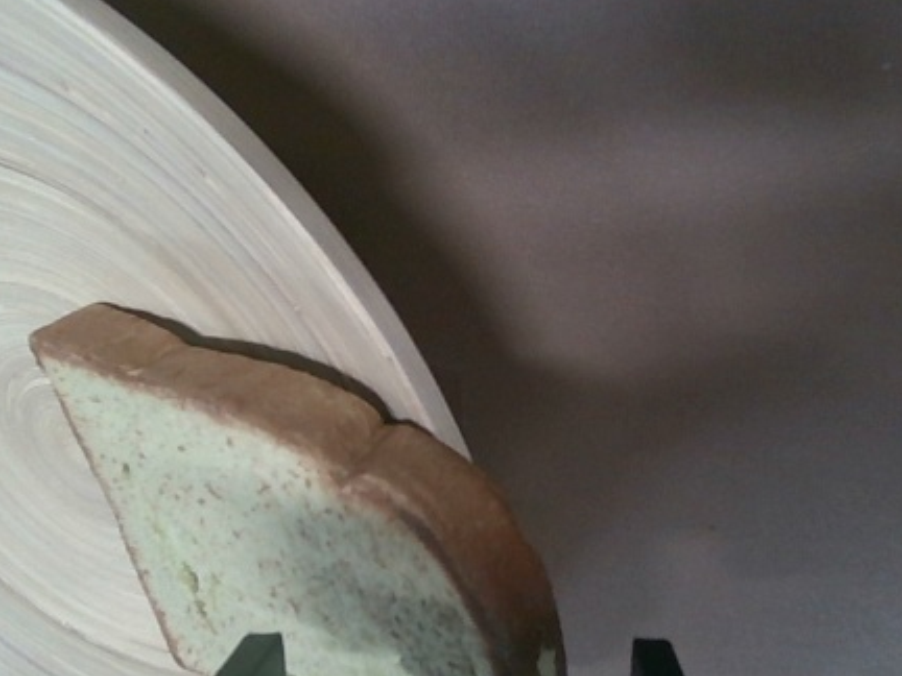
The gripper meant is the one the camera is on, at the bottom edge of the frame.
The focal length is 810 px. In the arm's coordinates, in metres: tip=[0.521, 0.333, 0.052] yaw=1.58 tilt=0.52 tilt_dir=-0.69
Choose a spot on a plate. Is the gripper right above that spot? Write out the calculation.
Plate: pixel (40, 167)
Going straight down, the gripper lands at: (463, 674)
Error right in the picture ≈ -0.124 m
Error up in the picture ≈ 0.084 m
Picture right, in the arm's axes = (cos(yaw), sin(yaw)) = (cos(1.58), sin(1.58)) = (-0.009, 1.000)
Picture up, in the arm's axes = (-sin(yaw), cos(yaw)) = (-1.000, -0.009)
Move = error right * picture right + error up * picture up = -0.124 * (-0.009, 1.000) + 0.084 * (-1.000, -0.009) = (-0.083, -0.125) m
Goal = tip + move = (0.521, 0.333) + (-0.083, -0.125) = (0.438, 0.208) m
Length of the move = sqrt((-0.083)^2 + (-0.125)^2) = 0.150 m
Lined up (within 0.02 m)? 0.150 >= 0.02, so no
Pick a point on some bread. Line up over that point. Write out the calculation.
Bread: pixel (295, 514)
Going straight down, the gripper lands at: (463, 674)
Error right in the picture ≈ -0.035 m
Error up in the picture ≈ 0.031 m
Picture right, in the arm's axes = (cos(yaw), sin(yaw)) = (cos(1.58), sin(1.58)) = (-0.009, 1.000)
Picture up, in the arm's axes = (-sin(yaw), cos(yaw)) = (-1.000, -0.009)
Move = error right * picture right + error up * picture up = -0.035 * (-0.009, 1.000) + 0.031 * (-1.000, -0.009) = (-0.031, -0.035) m
Goal = tip + move = (0.521, 0.333) + (-0.031, -0.035) = (0.490, 0.298) m
Length of the move = sqrt((-0.031)^2 + (-0.035)^2) = 0.047 m
Lined up before the move (within 0.02 m)? 0.047 >= 0.02, so no
